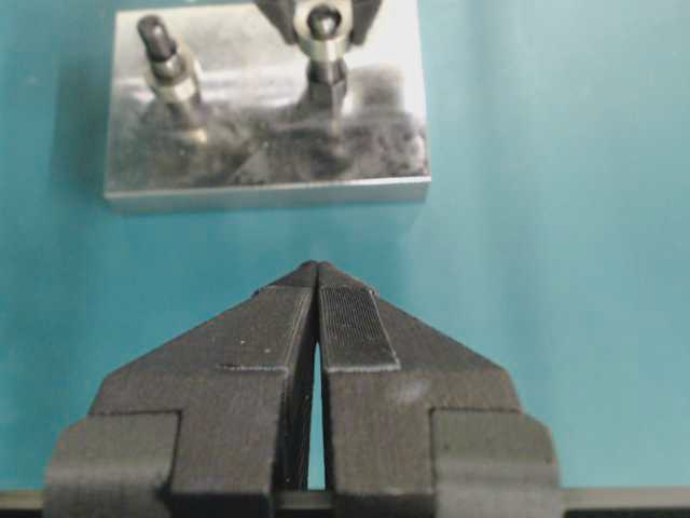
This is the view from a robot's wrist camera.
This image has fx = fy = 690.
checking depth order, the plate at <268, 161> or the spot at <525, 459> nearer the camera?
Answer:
spot at <525, 459>
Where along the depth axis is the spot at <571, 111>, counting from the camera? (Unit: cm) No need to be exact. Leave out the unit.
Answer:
34
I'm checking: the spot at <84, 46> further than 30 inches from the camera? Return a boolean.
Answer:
False
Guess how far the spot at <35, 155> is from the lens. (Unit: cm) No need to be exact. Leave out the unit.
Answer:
34
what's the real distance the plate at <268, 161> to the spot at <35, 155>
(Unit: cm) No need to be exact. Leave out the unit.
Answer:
12
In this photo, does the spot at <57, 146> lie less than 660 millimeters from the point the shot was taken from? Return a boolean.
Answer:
True
